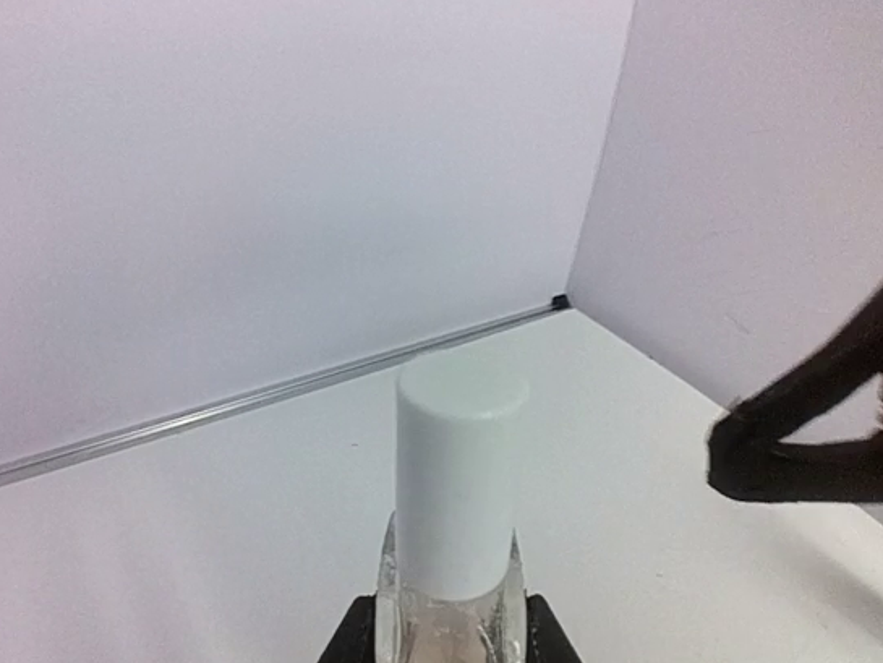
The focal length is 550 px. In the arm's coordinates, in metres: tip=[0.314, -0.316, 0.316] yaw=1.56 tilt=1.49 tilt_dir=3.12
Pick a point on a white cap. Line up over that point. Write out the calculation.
White cap: pixel (459, 401)
Going straight down, the gripper lands at: (456, 614)
Gap right in the image ~ -0.009 m
Gap up in the image ~ -0.004 m
Image right, in the arm's axes = (cos(yaw), sin(yaw)) = (cos(1.56), sin(1.56)) = (0.011, 1.000)
Image up, in the arm's axes = (-sin(yaw), cos(yaw)) = (-1.000, 0.011)
Move = gap right * image right + gap up * image up = -0.009 * (0.011, 1.000) + (-0.004) * (-1.000, 0.011) = (0.004, -0.009) m
Goal = tip + move = (0.314, -0.316) + (0.004, -0.009) = (0.318, -0.325) m
Distance to move = sqrt(0.004**2 + (-0.009)**2) = 0.010 m
Lined up to begin with (within 0.02 m)? 0.010 < 0.02, so yes
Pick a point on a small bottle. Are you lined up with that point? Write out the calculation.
Small bottle: pixel (452, 592)
Going straight down, the gripper lands at: (456, 614)
Gap right in the image ~ -0.005 m
Gap up in the image ~ -0.012 m (measured in the arm's xy plane; from this camera angle, the point appears above the landing spot)
Image right, in the arm's axes = (cos(yaw), sin(yaw)) = (cos(1.56), sin(1.56)) = (0.011, 1.000)
Image up, in the arm's axes = (-sin(yaw), cos(yaw)) = (-1.000, 0.011)
Move = gap right * image right + gap up * image up = -0.005 * (0.011, 1.000) + (-0.012) * (-1.000, 0.011) = (0.012, -0.005) m
Goal = tip + move = (0.314, -0.316) + (0.012, -0.005) = (0.326, -0.321) m
Distance to move = sqrt(0.012**2 + (-0.005)**2) = 0.013 m
Lined up (within 0.02 m)? 0.013 < 0.02, so yes
